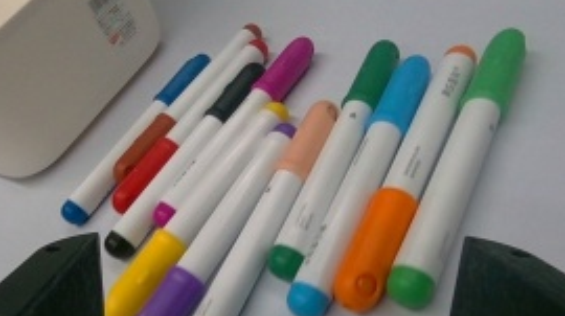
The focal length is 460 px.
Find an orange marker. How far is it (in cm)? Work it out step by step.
Position in the image: (360, 281)
Edges: (390, 170), (425, 185)
Size in the image = √((425 - 390)² + (185 - 170)²) = 38 px
Physical size ≈ 1.4 cm
Depth = focal length · physical size / size in the image = 460 · 1.4 / 38 = 16.9 cm
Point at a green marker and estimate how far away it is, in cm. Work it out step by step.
Position in the image: (425, 250)
Edges: (439, 159), (478, 174)
Size in the image = √((478 - 439)² + (174 - 159)²) = 42 px
Physical size ≈ 1.5 cm
Depth = focal length · physical size / size in the image = 460 · 1.5 / 42 = 16.4 cm
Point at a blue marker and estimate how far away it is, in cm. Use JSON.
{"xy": [86, 199], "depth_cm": 25.6}
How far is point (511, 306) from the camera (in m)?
0.080
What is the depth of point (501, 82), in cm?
18.5
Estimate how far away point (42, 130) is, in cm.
28.9
